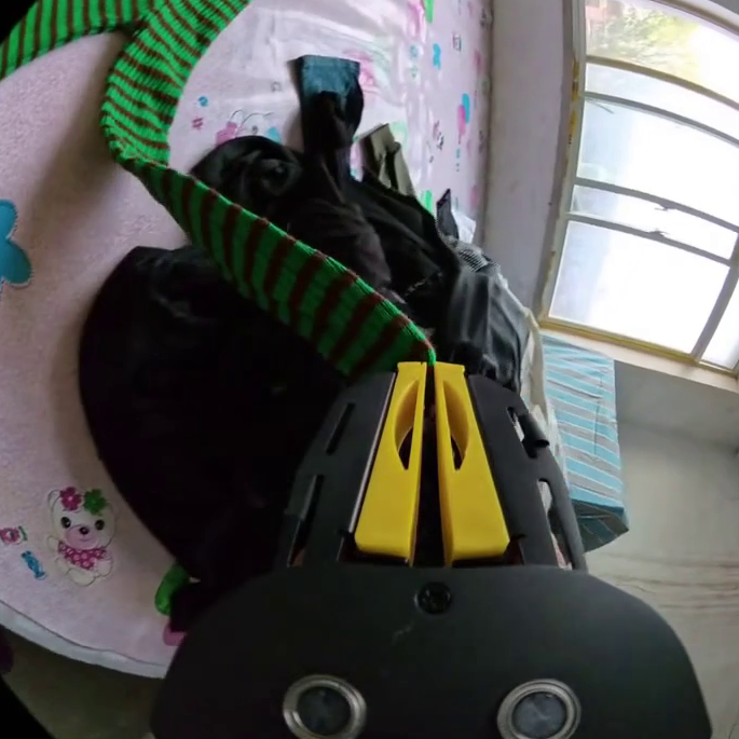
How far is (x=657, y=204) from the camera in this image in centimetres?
109.0

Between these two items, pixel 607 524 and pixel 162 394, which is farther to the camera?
pixel 607 524

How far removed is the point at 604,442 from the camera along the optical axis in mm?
1169

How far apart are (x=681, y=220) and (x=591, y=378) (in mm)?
1198

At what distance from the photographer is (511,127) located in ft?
3.858

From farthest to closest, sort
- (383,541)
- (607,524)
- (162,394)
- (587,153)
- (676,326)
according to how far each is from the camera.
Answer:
(676,326) → (587,153) → (607,524) → (162,394) → (383,541)

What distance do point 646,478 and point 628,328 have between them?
1258mm

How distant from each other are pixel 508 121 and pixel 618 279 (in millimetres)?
1284

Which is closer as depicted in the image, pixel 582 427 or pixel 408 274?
pixel 408 274

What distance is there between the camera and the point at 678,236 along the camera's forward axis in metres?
1.115

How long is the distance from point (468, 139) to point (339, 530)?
1494 mm

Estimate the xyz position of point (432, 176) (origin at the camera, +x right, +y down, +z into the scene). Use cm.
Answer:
(18.5, -63.6, 86.5)

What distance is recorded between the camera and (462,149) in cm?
102.7

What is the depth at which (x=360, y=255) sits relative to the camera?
1.035ft

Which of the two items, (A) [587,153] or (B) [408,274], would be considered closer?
(B) [408,274]

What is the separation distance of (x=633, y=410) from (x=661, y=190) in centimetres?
182.2

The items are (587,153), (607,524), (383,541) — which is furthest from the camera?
(587,153)

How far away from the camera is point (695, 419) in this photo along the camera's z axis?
1611mm

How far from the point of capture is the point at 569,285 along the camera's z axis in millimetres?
1789

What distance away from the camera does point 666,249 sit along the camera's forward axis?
122.1cm

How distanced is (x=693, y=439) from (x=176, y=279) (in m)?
3.582

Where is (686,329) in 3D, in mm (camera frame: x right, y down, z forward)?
(2323, -291, 1423)

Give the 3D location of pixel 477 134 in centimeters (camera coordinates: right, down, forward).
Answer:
(47.0, -113.4, 113.0)
